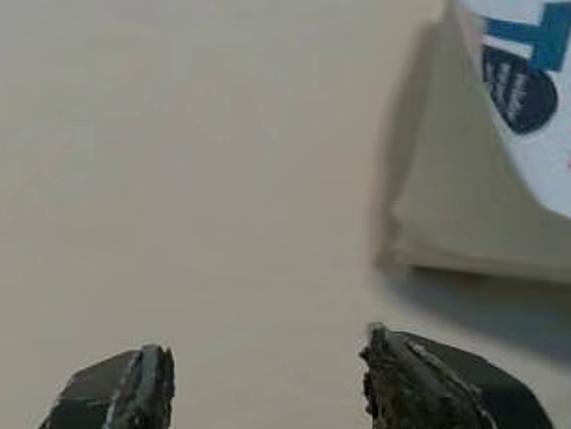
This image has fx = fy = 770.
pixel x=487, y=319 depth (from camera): 22.1 cm
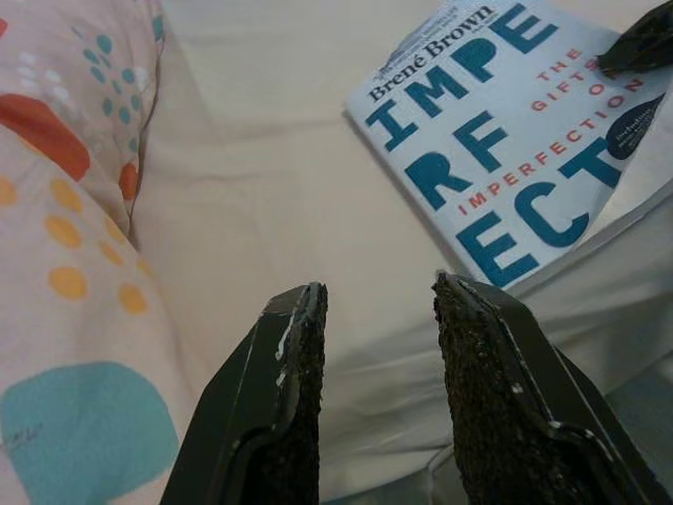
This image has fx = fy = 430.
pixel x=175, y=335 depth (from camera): 21.0 cm
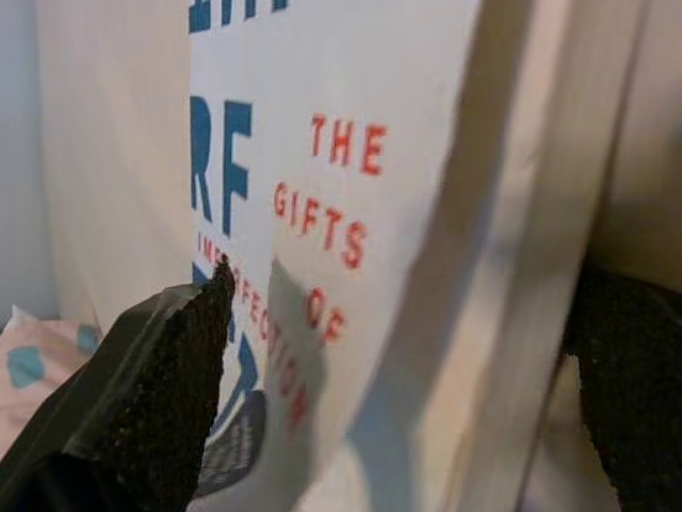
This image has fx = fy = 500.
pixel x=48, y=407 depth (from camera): 6.3 cm
